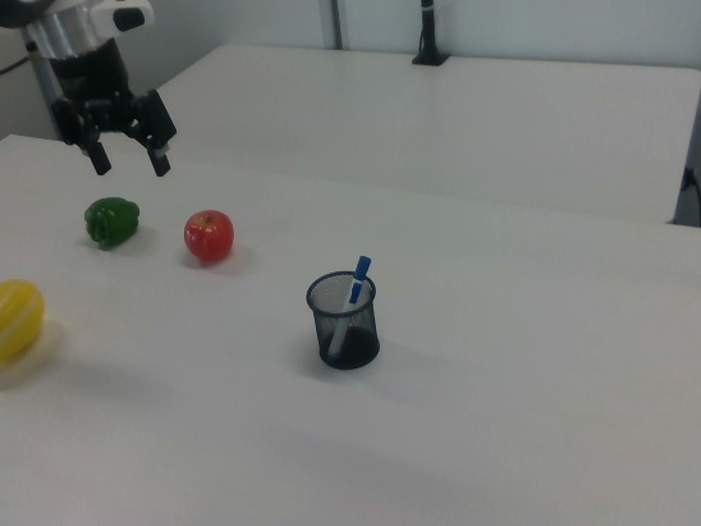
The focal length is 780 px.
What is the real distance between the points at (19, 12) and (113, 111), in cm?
17.8
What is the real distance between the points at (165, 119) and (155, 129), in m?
0.020
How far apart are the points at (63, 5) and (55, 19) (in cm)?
1.7
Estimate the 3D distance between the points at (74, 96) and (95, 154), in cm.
10.8
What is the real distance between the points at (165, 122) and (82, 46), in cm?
12.3
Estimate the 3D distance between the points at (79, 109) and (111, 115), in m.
0.052
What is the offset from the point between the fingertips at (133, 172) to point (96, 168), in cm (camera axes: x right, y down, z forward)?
-4.7, -0.5, 0.6
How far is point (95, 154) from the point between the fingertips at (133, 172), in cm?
5.2
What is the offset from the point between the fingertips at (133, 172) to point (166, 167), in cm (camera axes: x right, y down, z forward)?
4.7, -0.4, -3.1
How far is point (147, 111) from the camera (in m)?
0.864
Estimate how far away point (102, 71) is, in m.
0.849
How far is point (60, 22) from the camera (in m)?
0.805
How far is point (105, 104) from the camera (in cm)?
88.5
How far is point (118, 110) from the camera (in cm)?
88.2
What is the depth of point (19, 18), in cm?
73.5
